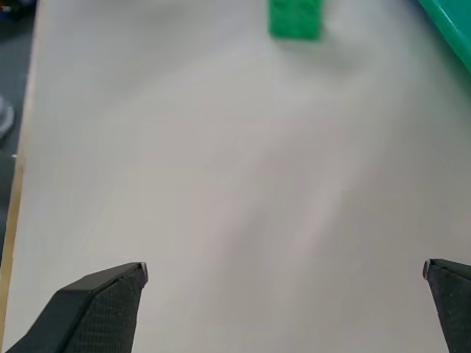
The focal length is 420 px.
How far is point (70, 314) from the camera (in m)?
0.068
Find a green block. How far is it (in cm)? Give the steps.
Position in the image: (296, 9)
Endpoints: (269, 15), (321, 15)
Apparent size = 321 − 269 = 52 px
Real size ≈ 3.0 cm
Distance from the camera = focal length × real size / apparent size = 420 × 3.0 / 52 = 24.2 cm
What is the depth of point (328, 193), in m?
0.202
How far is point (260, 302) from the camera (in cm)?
17.7
